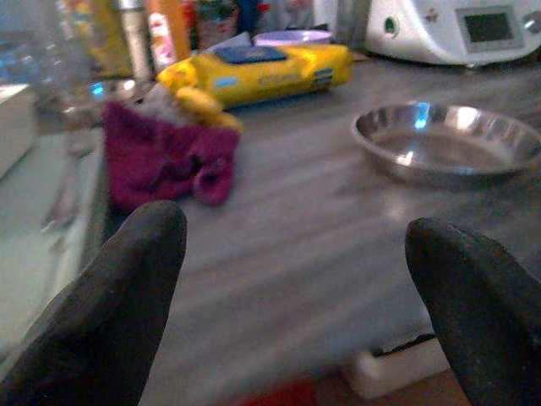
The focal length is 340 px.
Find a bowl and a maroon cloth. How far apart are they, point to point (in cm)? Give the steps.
Bowl: pixel (425, 143), depth ≈ 30.9 cm
Maroon cloth: pixel (158, 161), depth ≈ 25.9 cm
Offset across the image ≈ 22.7 cm
Depth offset = 30.9 − 25.9 = 5.0 cm
Straight-line distance = √(offset across the image² + depth offset²) = √(22.7² + 5.0²) = 23.2 cm
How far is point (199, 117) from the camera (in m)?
0.34
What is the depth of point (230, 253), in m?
0.21
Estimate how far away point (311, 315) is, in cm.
17.2
